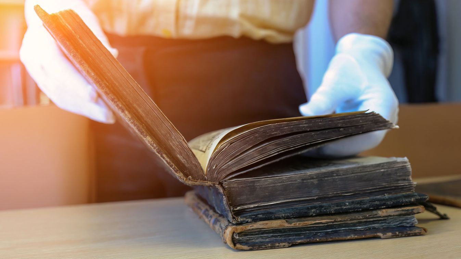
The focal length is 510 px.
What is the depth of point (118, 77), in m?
0.447
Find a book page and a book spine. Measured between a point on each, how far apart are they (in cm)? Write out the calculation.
Book page: pixel (227, 134), depth ~ 46.8 cm
Book spine: pixel (207, 214), depth ~ 53.8 cm
Difference across the image ~ 8.8 cm
Depth difference = 53.8 - 46.8 = 7.0 cm
Distance = sqrt(difference across the image**2 + depth difference**2) = sqrt(8.8**2 + 7.0**2) = 11.2 cm
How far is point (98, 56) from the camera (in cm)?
44.7
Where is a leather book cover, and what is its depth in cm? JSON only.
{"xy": [318, 224], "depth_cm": 46.7}
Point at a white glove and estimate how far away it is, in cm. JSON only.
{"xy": [355, 90], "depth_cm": 64.7}
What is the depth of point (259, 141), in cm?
47.5
